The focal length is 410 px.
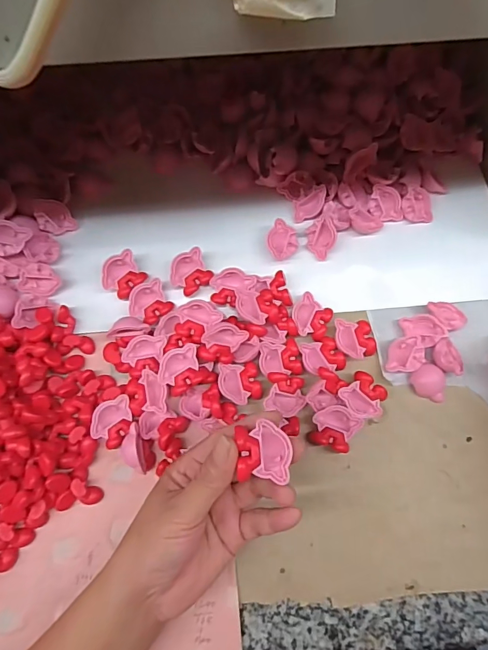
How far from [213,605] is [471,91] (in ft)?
1.683

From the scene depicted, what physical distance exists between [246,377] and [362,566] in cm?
16.6

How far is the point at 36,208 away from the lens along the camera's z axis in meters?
0.363

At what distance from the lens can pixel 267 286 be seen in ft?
1.175

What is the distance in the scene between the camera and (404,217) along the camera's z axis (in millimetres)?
379

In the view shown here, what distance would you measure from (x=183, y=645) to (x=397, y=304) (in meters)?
0.319

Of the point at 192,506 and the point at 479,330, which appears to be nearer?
the point at 192,506

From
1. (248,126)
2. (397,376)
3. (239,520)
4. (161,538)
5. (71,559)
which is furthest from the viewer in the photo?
(248,126)

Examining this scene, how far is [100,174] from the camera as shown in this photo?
0.397 meters

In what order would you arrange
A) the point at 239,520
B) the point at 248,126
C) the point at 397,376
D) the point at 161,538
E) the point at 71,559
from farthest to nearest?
the point at 248,126
the point at 397,376
the point at 71,559
the point at 239,520
the point at 161,538

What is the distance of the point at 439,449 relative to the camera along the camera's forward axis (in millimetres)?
334

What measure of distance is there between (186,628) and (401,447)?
0.689ft

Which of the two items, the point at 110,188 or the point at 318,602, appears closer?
the point at 318,602

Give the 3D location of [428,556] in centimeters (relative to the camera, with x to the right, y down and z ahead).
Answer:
(13.9, 17.5, 31.0)

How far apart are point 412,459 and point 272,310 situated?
166mm

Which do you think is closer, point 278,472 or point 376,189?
point 278,472

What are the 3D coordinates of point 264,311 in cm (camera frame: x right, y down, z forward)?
(1.8, -1.1, 34.2)

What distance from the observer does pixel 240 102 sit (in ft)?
1.336

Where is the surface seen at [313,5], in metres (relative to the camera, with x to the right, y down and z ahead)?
(0.027, -0.125, 0.160)

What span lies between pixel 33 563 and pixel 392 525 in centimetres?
27.3

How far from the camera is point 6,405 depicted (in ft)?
1.023

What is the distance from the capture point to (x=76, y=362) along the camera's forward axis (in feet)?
1.145

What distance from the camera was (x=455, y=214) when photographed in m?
0.391
